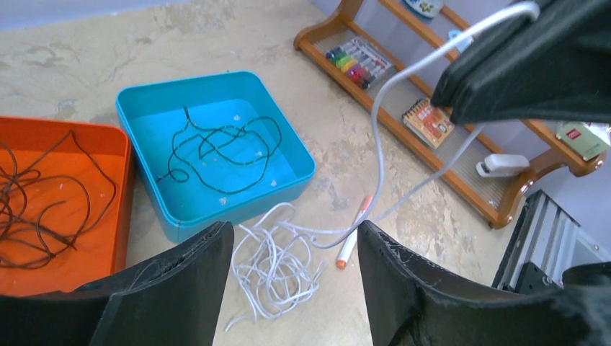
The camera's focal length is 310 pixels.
Q: Left or right: which way must the jaws travel to line up with the white-and-orange pen near 344,254?
A: right B: left
A: A: right
Q: Closer to the TCP: the blue tray near 225,99 or the orange tray near 86,263?
A: the orange tray B: the blue tray
A: A: the orange tray
Q: How far ahead of the fingertips is the white-and-orange pen near 344,254, measured along the gripper's pointing direction?
A: 0.11 m B: 0.17 m
A: A: 0.11 m
